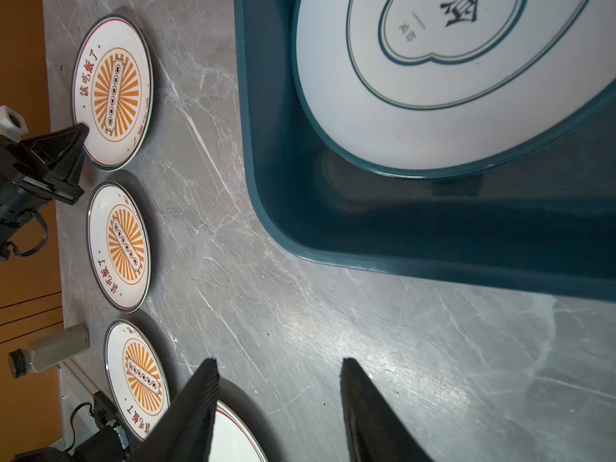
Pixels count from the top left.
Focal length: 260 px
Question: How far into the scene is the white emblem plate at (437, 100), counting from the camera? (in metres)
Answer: 0.160

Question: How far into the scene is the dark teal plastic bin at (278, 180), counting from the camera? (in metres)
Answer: 0.171

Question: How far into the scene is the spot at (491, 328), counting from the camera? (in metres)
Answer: 0.180

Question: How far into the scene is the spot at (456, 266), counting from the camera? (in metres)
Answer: 0.116

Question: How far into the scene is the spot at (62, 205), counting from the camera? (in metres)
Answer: 0.460

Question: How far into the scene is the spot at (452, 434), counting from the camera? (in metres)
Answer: 0.198

